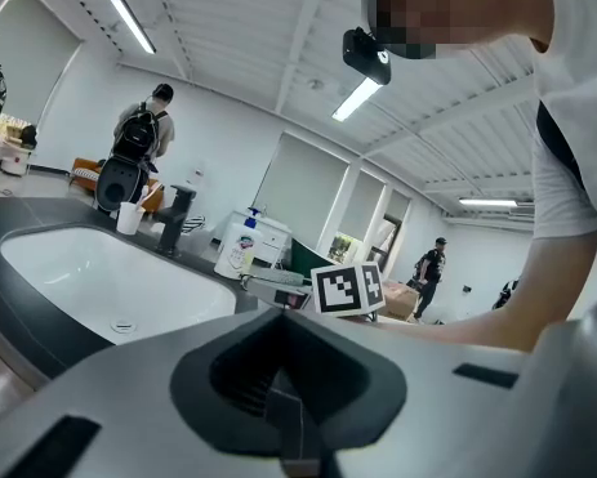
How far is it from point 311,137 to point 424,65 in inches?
98.01

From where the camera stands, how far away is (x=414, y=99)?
1.856 meters

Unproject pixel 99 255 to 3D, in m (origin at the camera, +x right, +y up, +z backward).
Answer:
(-0.474, -0.054, -0.335)

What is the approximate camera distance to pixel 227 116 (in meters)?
3.058

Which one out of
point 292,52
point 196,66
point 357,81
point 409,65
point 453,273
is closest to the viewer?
point 409,65

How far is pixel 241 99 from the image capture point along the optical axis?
2892 millimetres

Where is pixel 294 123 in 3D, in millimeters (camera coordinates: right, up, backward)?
(-42, 2157, -3238)

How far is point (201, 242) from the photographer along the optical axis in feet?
7.338

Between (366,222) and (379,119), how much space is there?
2.196m

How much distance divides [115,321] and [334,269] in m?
0.462

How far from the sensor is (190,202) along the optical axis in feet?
1.473

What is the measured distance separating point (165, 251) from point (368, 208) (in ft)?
13.780

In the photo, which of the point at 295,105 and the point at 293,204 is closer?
the point at 295,105

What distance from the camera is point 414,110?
2.029 meters

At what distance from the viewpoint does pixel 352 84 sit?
201.7 centimetres

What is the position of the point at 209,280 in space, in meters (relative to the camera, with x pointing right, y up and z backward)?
(-0.217, -0.106, -0.449)

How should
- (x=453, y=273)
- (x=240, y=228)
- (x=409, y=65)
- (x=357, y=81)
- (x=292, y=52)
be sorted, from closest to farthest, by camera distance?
1. (x=240, y=228)
2. (x=409, y=65)
3. (x=292, y=52)
4. (x=357, y=81)
5. (x=453, y=273)

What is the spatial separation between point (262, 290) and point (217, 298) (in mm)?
202

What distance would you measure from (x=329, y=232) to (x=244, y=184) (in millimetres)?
1933

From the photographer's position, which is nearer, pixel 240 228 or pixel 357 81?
pixel 240 228

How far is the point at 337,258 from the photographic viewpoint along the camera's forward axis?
164.23 inches

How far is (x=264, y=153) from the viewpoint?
11.147 ft

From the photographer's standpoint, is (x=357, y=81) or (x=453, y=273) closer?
(x=357, y=81)
